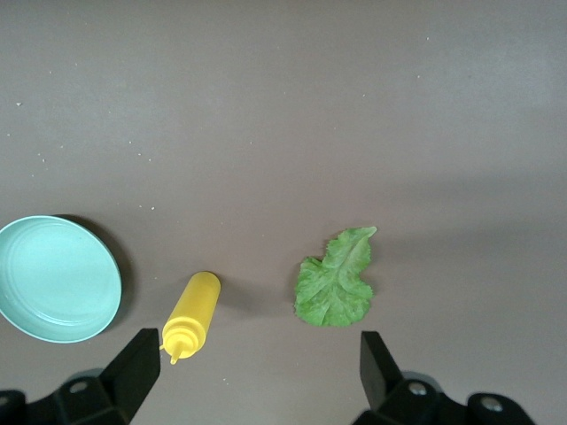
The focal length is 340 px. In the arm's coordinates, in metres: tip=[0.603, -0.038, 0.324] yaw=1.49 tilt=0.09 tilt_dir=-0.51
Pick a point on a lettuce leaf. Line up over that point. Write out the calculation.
Lettuce leaf: pixel (333, 297)
Spot straight below the gripper: (284, 210)
Gap right in the picture ≈ 0.072 m
Gap up in the picture ≈ -0.128 m
Picture right, in the arm's axes = (cos(yaw), sin(yaw)) = (cos(1.49), sin(1.49)) = (0.081, 0.997)
Picture up, in the arm's axes = (-sin(yaw), cos(yaw)) = (-0.997, 0.081)
Move = gap right × picture right + gap up × picture up = 0.072 × (0.081, 0.997) + (-0.128) × (-0.997, 0.081) = (0.133, 0.061) m
New position = tip + move = (0.603, -0.038) + (0.133, 0.061) = (0.736, 0.023) m
Distance to move = √(0.133² + 0.061²) = 0.146 m
Lined up to begin with (within 0.02 m)? 0.146 ≥ 0.02, so no
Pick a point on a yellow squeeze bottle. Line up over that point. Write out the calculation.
Yellow squeeze bottle: pixel (186, 328)
Spot straight below the gripper: (284, 210)
Gap right in the picture ≈ -0.099 m
Gap up in the picture ≈ -0.098 m
Picture right, in the arm's axes = (cos(yaw), sin(yaw)) = (cos(1.49), sin(1.49)) = (0.081, 0.997)
Picture up, in the arm's axes = (-sin(yaw), cos(yaw)) = (-0.997, 0.081)
Move = gap right × picture right + gap up × picture up = -0.099 × (0.081, 0.997) + (-0.098) × (-0.997, 0.081) = (0.090, -0.107) m
New position = tip + move = (0.603, -0.038) + (0.090, -0.107) = (0.693, -0.145) m
Distance to move = √(0.090² + (-0.107)²) = 0.140 m
Lined up to begin with (within 0.02 m)? 0.140 ≥ 0.02, so no
